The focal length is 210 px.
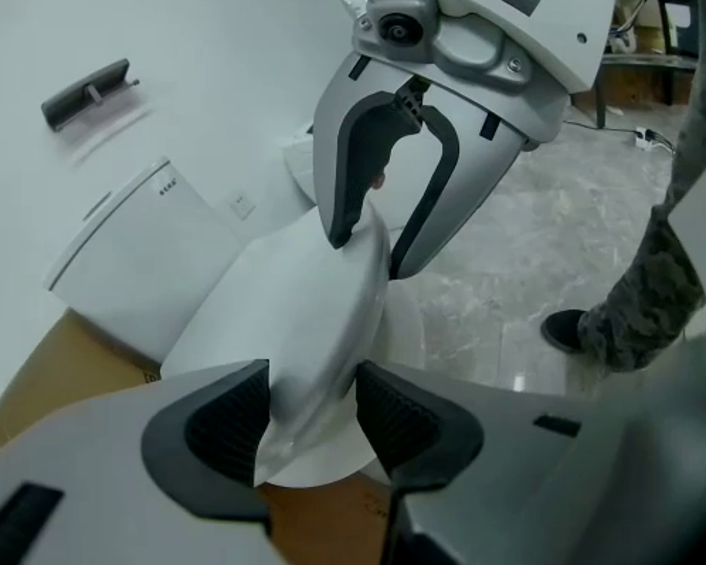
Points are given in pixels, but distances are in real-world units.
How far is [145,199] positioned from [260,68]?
0.928 m

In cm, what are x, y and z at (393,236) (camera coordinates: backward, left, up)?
(-93.4, -18.1, 20.0)

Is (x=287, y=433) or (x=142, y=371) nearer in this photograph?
(x=287, y=433)

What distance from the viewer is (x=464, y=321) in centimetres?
61.0

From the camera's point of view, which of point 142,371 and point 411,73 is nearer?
point 411,73

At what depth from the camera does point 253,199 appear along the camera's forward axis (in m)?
0.750

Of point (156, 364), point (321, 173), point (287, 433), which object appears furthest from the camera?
point (156, 364)

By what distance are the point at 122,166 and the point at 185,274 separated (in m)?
0.434

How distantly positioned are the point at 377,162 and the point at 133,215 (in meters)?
0.447

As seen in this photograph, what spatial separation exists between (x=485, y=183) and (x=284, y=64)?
4.449ft

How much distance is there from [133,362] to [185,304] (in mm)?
164

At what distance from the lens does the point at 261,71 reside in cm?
66.2

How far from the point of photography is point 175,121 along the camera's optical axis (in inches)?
17.18

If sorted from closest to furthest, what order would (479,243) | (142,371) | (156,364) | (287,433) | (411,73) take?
(411,73) < (287,433) < (142,371) < (156,364) < (479,243)

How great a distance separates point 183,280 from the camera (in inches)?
14.29

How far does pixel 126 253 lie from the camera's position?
0.861 feet

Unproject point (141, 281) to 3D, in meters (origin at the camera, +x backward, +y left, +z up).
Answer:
(-0.291, 0.396, -0.012)

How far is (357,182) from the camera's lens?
4.69 inches

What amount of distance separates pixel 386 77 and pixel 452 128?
0.132 feet

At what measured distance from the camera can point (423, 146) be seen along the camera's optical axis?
639 millimetres

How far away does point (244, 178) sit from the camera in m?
0.704

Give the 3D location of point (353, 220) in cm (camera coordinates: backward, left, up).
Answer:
(-13.0, -0.1, 3.8)

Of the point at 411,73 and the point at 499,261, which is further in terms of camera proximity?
the point at 499,261
